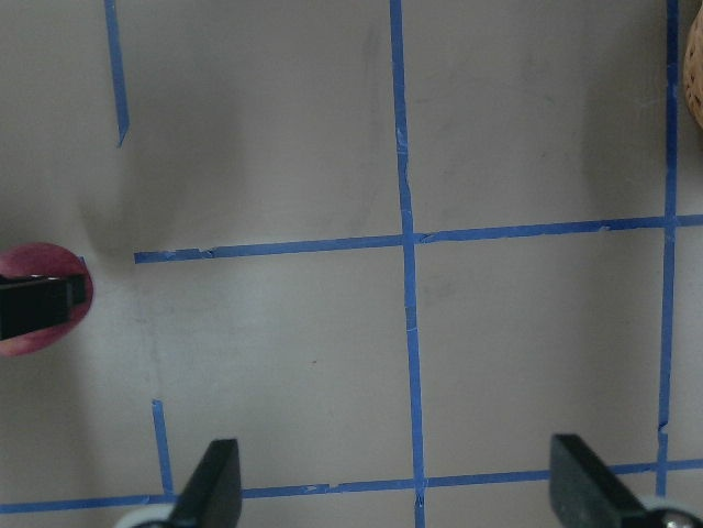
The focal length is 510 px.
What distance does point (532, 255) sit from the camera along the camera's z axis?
1.518 ft

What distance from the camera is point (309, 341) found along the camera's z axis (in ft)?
1.560

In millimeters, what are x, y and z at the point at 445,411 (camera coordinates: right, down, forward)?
(87, 140, 486)

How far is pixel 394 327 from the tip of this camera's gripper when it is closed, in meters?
0.314

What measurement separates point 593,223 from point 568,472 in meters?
0.374

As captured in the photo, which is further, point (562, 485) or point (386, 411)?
point (386, 411)

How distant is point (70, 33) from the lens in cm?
43.4

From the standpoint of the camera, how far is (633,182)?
0.453m

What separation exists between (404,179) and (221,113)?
17.0 centimetres

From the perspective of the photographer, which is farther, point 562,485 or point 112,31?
point 112,31

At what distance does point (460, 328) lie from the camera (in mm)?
473

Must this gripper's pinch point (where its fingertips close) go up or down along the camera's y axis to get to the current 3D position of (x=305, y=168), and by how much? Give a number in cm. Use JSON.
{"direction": "up", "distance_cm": 14.2}

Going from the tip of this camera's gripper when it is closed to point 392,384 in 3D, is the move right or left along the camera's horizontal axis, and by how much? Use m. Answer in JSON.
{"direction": "right", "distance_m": 0.025}

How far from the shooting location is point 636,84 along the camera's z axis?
0.440m

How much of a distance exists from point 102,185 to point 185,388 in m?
0.200

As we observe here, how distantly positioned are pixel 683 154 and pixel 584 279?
0.138m

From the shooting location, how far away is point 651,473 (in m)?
0.495

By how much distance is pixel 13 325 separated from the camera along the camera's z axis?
32.2 cm

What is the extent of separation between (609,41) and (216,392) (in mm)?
469

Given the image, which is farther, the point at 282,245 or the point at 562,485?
the point at 282,245

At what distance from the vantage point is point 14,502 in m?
0.502

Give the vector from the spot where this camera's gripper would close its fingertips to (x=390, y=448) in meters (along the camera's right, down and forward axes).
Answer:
(0.024, 0.119, 0.332)

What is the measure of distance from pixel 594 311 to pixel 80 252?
18.62 inches

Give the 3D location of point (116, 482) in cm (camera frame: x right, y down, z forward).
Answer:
(-23.2, 21.3, 49.8)

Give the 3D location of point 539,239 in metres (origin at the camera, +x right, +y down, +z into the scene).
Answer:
(0.168, -0.022, 0.460)
